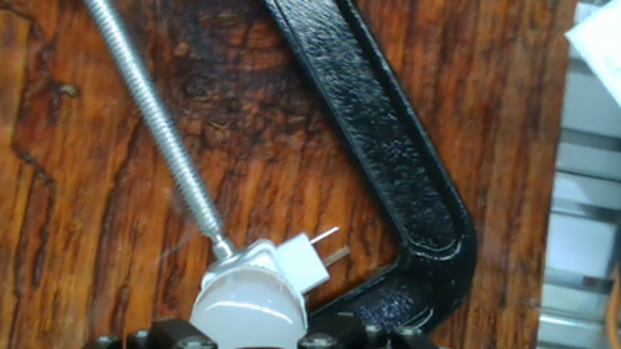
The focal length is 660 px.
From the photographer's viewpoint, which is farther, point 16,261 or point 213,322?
point 16,261

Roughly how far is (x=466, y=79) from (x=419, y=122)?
4.0 centimetres

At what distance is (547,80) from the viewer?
0.378 meters

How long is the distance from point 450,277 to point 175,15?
0.210 metres

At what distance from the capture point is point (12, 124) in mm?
361

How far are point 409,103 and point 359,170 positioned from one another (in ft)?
0.149

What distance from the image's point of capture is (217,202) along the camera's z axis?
0.369 meters

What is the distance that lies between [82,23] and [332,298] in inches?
8.25

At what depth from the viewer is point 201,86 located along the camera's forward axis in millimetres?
367

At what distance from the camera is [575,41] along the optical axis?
0.981 feet

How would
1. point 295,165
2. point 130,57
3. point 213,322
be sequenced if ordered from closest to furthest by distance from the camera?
1. point 213,322
2. point 130,57
3. point 295,165

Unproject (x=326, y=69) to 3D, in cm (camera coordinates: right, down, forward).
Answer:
(0.9, -5.8, 36.0)

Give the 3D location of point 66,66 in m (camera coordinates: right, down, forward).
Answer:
(-0.138, -0.061, 0.362)

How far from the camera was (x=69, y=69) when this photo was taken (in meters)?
0.363

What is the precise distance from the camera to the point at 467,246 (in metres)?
0.366

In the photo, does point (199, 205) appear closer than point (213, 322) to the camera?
No

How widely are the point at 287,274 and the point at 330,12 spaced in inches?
5.70

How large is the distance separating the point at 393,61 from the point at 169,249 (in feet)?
0.542

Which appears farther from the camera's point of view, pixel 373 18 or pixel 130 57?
pixel 373 18

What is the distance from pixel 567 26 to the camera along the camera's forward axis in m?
0.377

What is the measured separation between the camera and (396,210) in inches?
14.35

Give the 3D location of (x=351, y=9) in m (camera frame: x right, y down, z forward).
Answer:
(0.022, -0.090, 0.357)

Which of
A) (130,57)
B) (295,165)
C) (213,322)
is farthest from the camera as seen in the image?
(295,165)
